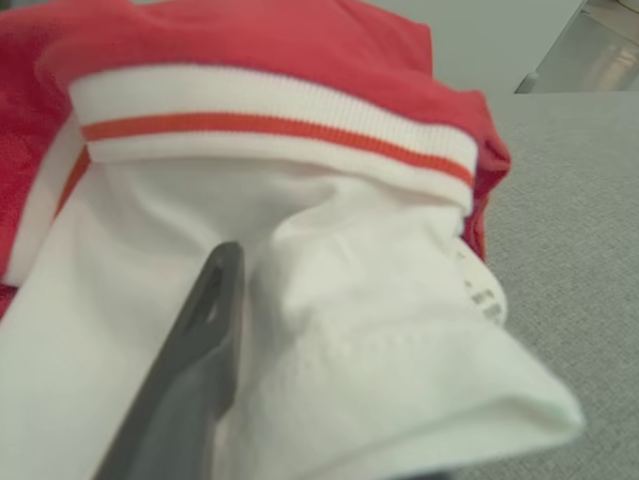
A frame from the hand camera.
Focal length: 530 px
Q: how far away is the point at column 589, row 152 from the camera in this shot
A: Estimated at 399mm.
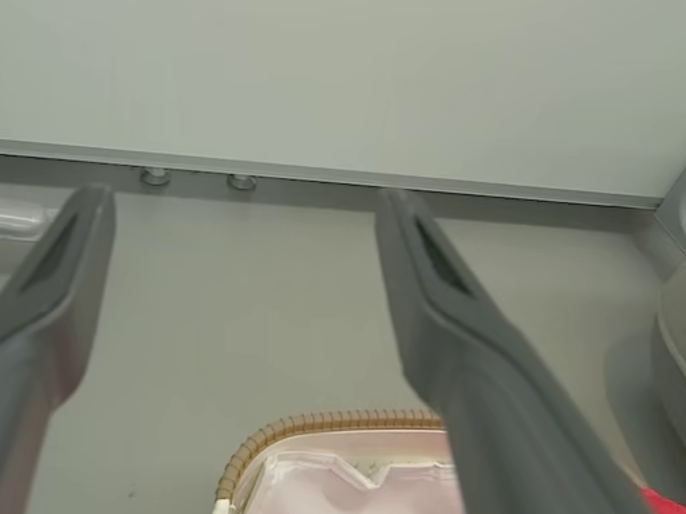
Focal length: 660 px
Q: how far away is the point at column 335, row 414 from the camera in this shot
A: Estimated at 465mm.
